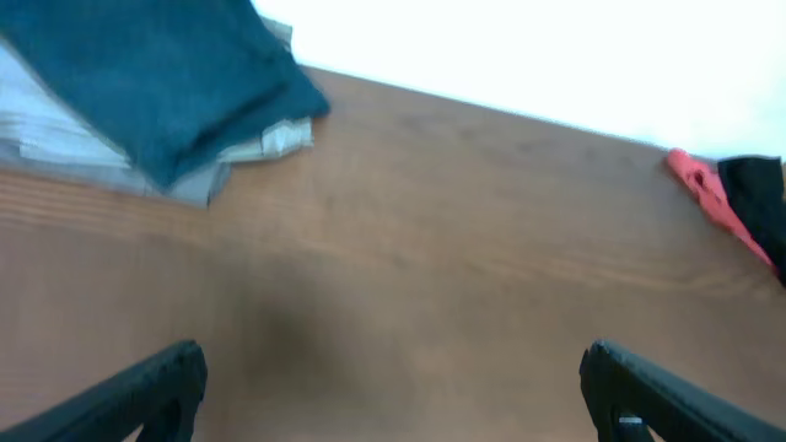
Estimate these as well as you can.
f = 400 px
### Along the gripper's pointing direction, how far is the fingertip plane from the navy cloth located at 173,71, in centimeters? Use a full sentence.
Only counting the approach direction, the navy cloth located at 173,71 is forward of the fingertip plane by 33.6 cm.

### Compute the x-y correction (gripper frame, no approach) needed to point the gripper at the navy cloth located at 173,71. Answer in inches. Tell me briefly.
Move 8.5 in to the left and 1.4 in up.

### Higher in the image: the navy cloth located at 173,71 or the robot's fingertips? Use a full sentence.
In the image, the navy cloth located at 173,71 appears higher than the robot's fingertips.

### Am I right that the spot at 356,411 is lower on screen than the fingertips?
Yes.

